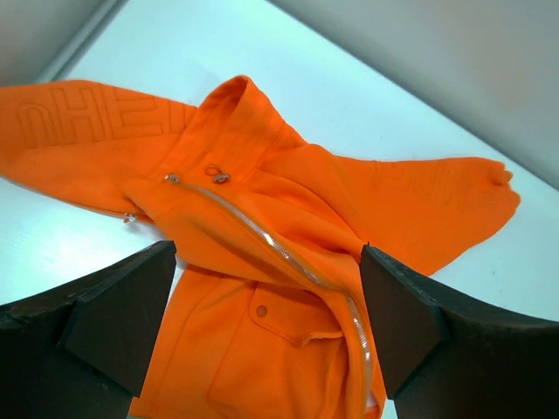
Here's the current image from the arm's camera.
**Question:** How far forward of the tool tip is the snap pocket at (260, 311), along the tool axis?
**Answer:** 10.9 cm

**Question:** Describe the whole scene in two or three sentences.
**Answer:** A bright orange garment with a zipper, a high collar and a buttoned pocket flap lies loosely spread on a white surface. Two black gripper fingers reach in from the lower left and lower right. Plain grey areas show in the upper corners.

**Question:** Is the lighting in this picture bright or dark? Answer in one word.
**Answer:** Bright

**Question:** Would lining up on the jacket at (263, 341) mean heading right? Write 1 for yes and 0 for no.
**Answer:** 0

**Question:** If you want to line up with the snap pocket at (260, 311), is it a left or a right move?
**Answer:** left

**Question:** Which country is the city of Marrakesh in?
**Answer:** Morocco

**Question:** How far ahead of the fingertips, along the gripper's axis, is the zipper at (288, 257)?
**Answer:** 11.9 cm

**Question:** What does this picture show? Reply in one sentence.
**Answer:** It shows an orange zippered jacket lying on a white surface, with two black gripper fingers in front of it.

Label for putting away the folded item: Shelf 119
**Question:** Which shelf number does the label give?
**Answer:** Shelf 119

